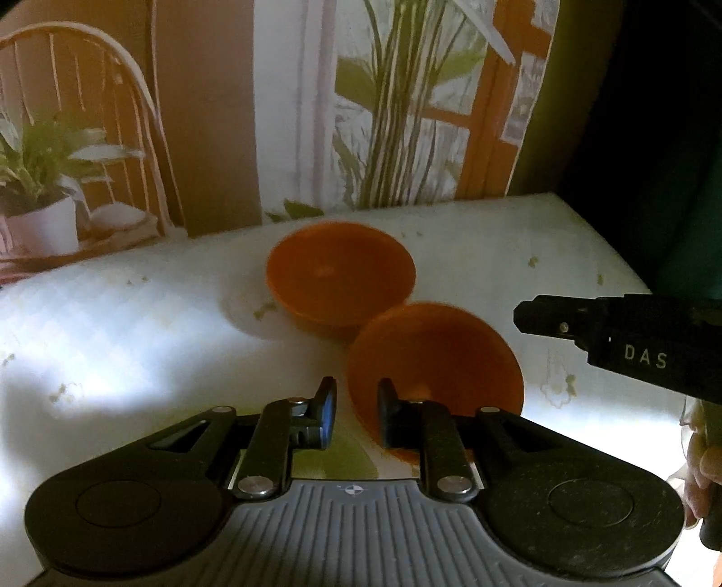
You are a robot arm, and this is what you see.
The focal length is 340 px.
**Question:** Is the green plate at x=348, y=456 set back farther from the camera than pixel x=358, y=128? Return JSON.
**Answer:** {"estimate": false}

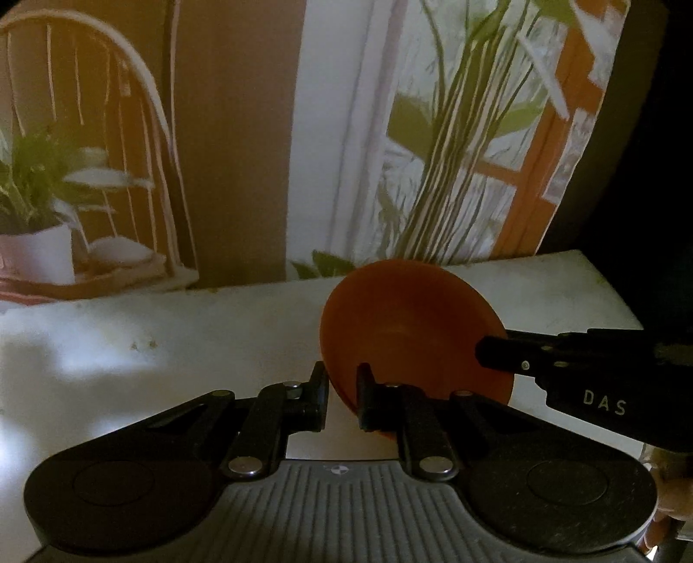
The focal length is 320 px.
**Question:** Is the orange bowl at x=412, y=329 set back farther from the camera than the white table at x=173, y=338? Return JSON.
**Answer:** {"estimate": false}

